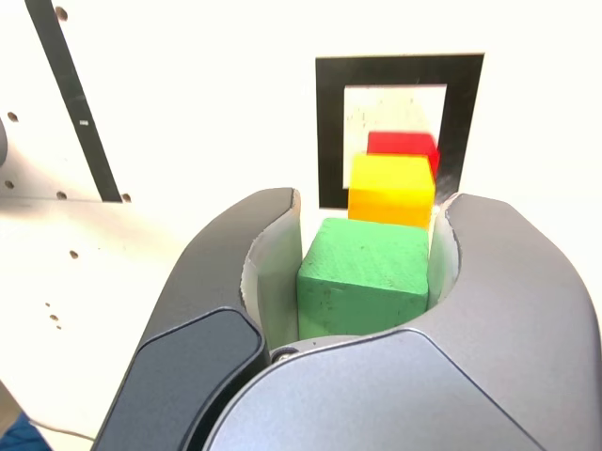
[request] Quick one: point 259,50 or point 29,272, which is farther out from the camera?
[reply] point 29,272
[request] Measure how far point 29,272 and point 61,25 are from each other. In centimetres, please. Roughly is fine.
[reply] 27
[request] Distance of point 72,127 relative to point 259,50, in centimetres? Roughly is fine.
[reply] 16
[request] what is distance between point 420,70 and point 47,95
In centimetres, please. Roughly is fine.
[reply] 27
[request] Would you say point 72,127 is behind point 420,70, depth-wise, from the camera's view? Reply YES or NO.
[reply] YES.
